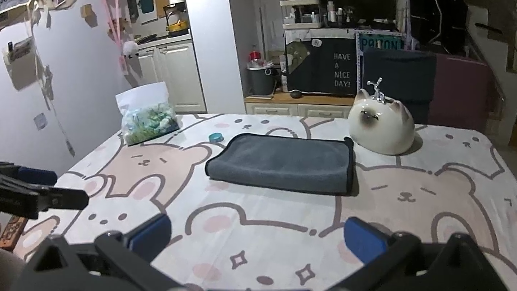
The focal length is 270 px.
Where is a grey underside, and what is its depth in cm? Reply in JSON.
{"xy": [309, 165], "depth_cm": 55.2}
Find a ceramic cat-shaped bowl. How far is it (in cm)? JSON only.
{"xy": [381, 125], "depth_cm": 53.9}
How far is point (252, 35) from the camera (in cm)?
242.5
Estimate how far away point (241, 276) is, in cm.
35.5
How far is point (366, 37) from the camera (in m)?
1.83
